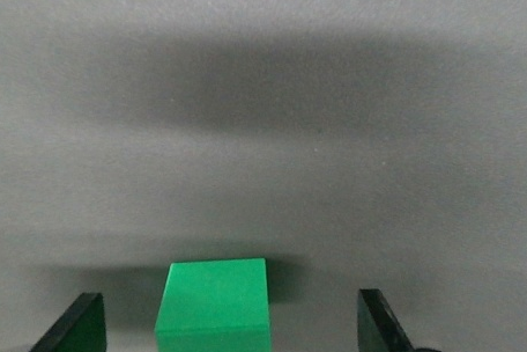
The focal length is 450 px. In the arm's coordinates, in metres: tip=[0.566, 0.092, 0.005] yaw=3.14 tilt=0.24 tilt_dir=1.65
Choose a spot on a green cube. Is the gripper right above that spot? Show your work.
Green cube: at (215, 349)
Going straight down, the gripper lands at: (233, 321)
Error right in the image ≈ -0.004 m
Error up in the image ≈ 0.010 m, after correcting for the viewing angle (in raw pixels, the point is below the landing spot)
Image right, in the arm's axes = (cos(yaw), sin(yaw)) = (cos(3.14), sin(3.14)) = (-1.000, 0.002)
Image up, in the arm's axes = (-sin(yaw), cos(yaw)) = (-0.002, -1.000)
Move = error right × image right + error up × image up = -0.004 × (-1.000, 0.002) + 0.010 × (-0.002, -1.000) = (0.004, -0.010) m
Target = tip + move = (0.566, 0.092) + (0.004, -0.010) = (0.570, 0.082) m
Length of the move = √(0.004² + (-0.010)²) = 0.011 m
Lined up (within 0.02 m)? 0.011 < 0.02, so yes
